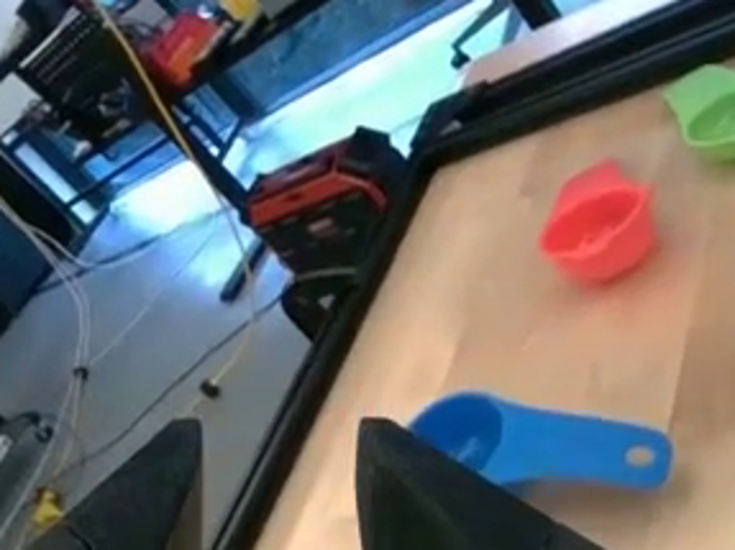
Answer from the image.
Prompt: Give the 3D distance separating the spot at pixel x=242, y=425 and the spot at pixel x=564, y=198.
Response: 189.7 cm.

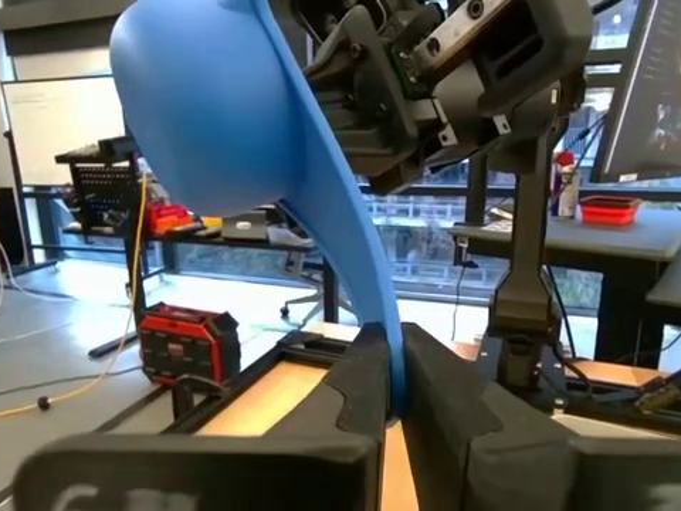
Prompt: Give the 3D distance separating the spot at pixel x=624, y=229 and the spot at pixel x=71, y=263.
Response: 445.5 cm.

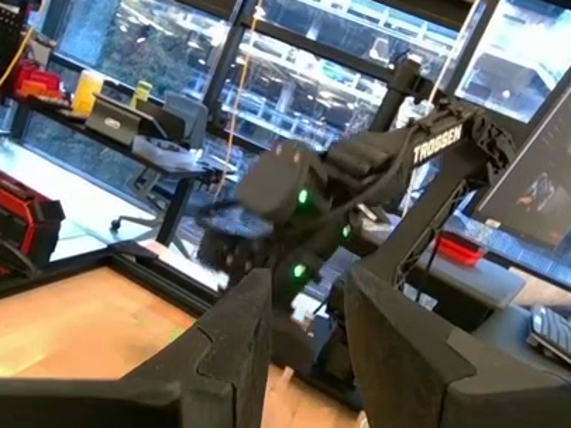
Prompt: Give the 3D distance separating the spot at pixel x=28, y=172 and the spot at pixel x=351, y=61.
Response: 246.5 cm.

